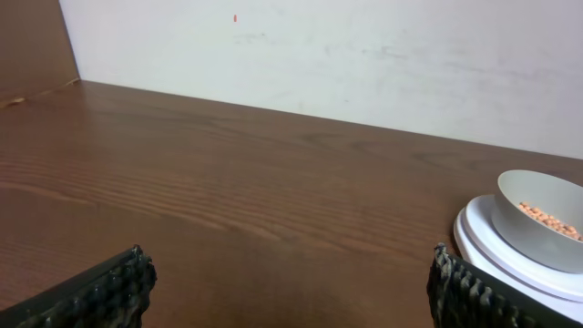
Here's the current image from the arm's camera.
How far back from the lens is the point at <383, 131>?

It's 0.590 meters away.

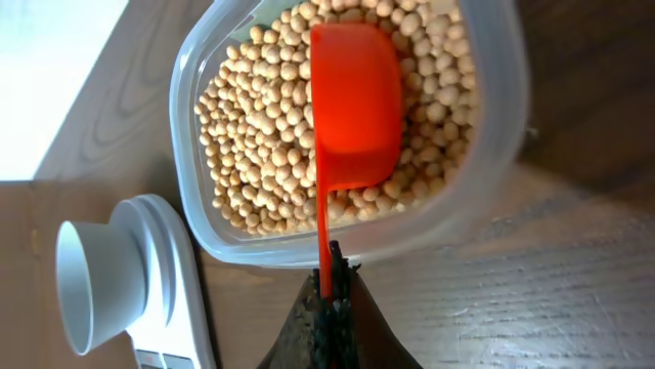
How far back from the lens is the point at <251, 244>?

It's 0.151 meters away.

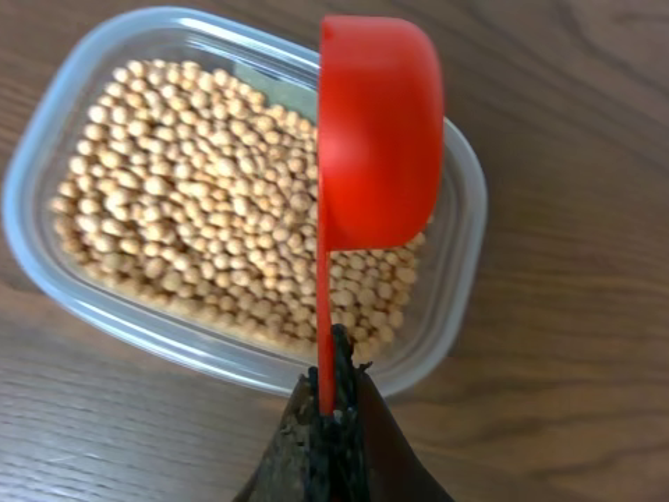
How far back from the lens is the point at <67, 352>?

It's 0.198 meters away.

